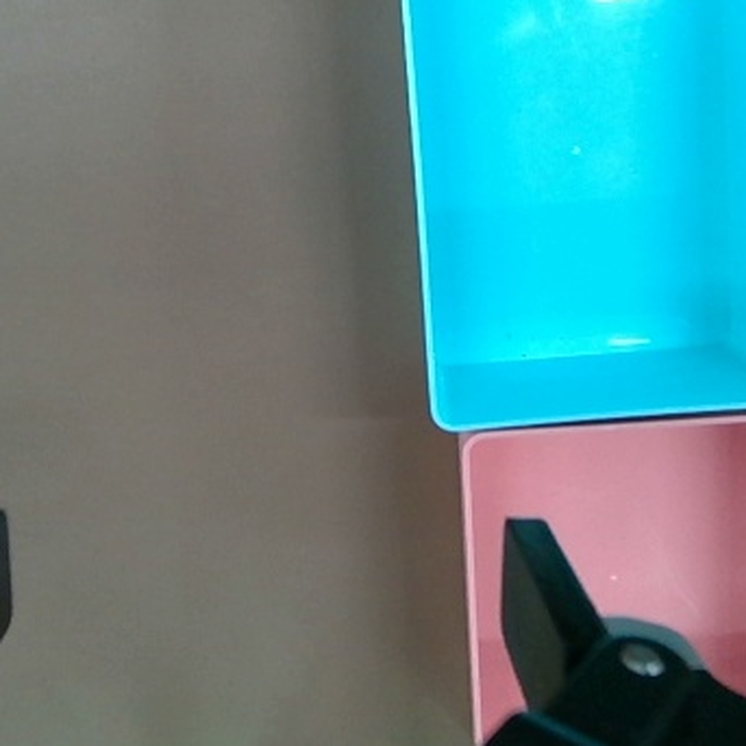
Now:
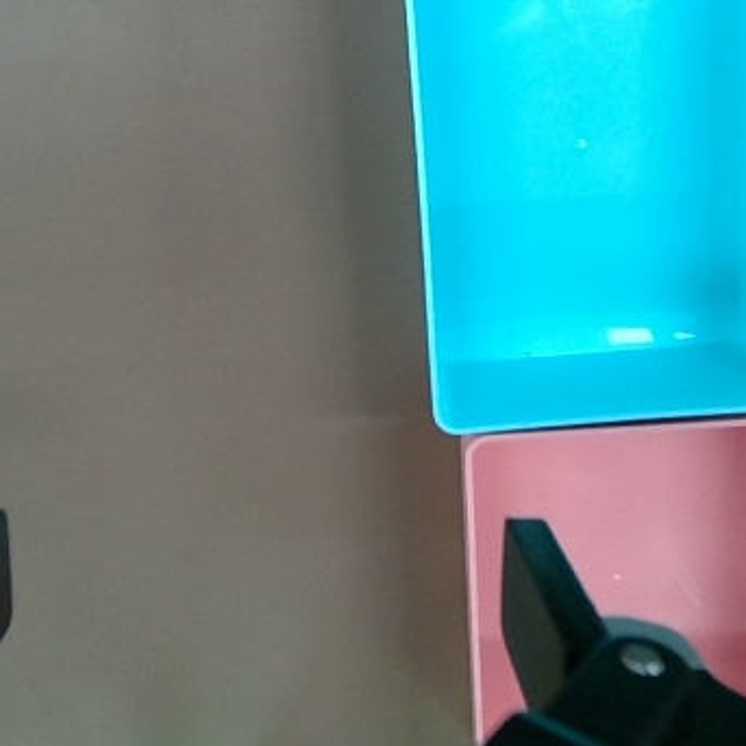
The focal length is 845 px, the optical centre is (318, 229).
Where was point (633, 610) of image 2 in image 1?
[632, 610]
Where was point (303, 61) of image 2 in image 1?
[304, 71]
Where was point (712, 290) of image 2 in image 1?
[703, 293]
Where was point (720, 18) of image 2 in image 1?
[708, 28]
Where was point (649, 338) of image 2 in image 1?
[643, 339]
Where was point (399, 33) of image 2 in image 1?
[397, 44]
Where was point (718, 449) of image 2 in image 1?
[712, 447]
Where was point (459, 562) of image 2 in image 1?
[459, 562]
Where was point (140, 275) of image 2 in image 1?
[145, 279]
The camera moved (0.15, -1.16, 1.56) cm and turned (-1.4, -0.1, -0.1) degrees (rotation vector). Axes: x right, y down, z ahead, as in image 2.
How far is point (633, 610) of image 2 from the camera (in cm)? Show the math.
Same point in image 1: (632, 610)
Lens distortion: small
With the camera's turn undone = (632, 610) rotated by (1.4, 0.1, 0.1) degrees = (630, 586)
Shift in y = 586 − 610 = -24 px
Pixels from centre = 586 − 229 = 357 px
Depth = (focal length × move down − pixels from centre × move ahead) / shift = (845 × (-1.16) − 357 × 1.56) / (-24) = (-980.2 − 556.92) / (-24) = -1537.12 / (-24) = 64.0 cm
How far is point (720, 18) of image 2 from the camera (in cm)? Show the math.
Same point in image 1: (708, 28)
Lens distortion: small
With the camera's turn undone = (708, 28) rotated by (1.4, 0.1, 0.1) degrees = (713, 7)
Shift in y = 7 − 18 = -11 px
Pixels from centre = 7 − 229 = -222 px
Depth = (focal length × move down − pixels from centre × move ahead) / shift = (845 × (-1.16) − (-222) × 1.56) / (-11) = (-980.2 − (-346.32)) / (-11) = -633.88 / (-11) = 57.6 cm
